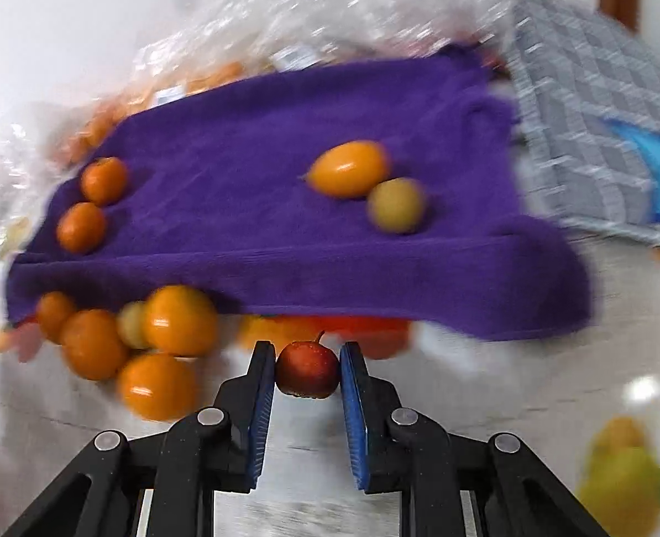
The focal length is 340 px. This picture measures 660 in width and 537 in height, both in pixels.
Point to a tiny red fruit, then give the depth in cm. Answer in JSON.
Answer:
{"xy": [306, 368], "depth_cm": 10.9}

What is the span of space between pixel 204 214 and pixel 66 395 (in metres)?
0.15

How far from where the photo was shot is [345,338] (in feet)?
0.48

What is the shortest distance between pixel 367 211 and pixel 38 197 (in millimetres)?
403

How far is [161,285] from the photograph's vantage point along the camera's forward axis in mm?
150

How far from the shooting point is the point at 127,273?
14.9 cm

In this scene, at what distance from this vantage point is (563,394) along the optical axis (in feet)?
0.36

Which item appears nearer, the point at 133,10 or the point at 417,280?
the point at 417,280

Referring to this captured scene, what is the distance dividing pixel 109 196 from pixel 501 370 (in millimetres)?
297

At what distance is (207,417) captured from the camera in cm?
7.5

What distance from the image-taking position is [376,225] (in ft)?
0.58

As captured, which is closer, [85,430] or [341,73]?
[85,430]

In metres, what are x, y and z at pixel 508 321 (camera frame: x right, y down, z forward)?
(0.071, 0.021, 0.121)

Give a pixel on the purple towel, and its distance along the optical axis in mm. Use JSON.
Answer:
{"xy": [278, 197], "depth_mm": 205}

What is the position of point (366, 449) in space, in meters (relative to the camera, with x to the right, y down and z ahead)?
(0.009, 0.042, 0.071)

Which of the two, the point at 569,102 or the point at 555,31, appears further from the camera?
the point at 555,31

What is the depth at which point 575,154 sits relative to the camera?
0.531 feet

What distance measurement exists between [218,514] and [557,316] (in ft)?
0.52

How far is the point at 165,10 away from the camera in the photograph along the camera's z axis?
296 millimetres
